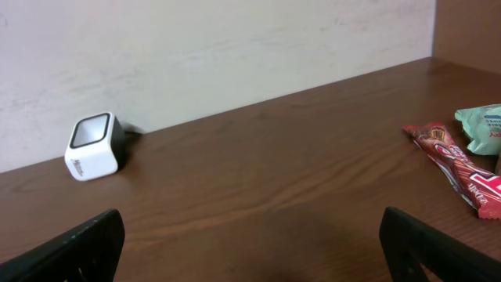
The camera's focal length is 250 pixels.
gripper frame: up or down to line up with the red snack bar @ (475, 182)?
You'd move down.

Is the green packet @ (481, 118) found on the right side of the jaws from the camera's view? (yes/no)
yes

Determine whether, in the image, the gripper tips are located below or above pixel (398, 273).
The gripper tips appear above pixel (398, 273) in the image.

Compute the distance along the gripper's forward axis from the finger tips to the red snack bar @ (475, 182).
Estimated 15.8 centimeters.

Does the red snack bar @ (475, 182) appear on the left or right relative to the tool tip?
The red snack bar @ (475, 182)? right.

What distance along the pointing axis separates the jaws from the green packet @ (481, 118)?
It's 24.4 centimeters.

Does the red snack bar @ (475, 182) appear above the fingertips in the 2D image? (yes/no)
Yes.

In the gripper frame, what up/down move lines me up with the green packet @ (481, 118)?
It's 4.1 centimeters down in the gripper's frame.

